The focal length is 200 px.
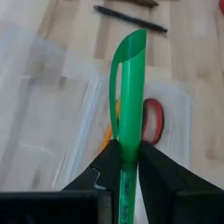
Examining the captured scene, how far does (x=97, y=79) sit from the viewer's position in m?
0.319

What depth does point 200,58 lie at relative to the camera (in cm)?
35.8

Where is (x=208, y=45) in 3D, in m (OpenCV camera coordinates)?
(0.180, -0.125, 0.375)

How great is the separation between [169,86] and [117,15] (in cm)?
17.3

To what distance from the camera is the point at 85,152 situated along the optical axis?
26.7 cm

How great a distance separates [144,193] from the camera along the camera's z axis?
9.0cm

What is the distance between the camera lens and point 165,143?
284mm

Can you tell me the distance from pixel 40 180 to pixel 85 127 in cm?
8.8

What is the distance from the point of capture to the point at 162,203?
68mm

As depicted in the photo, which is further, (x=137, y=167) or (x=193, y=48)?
(x=193, y=48)

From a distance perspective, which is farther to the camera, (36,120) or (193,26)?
(193,26)

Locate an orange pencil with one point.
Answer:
(110,127)

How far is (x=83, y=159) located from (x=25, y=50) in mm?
208

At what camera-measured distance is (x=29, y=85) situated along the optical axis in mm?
303

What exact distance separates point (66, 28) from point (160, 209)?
0.359 m

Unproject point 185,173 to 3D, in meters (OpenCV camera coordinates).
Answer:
(0.025, 0.021, 0.069)

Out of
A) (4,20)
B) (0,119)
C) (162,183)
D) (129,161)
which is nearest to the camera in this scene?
(162,183)

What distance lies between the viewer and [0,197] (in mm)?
34
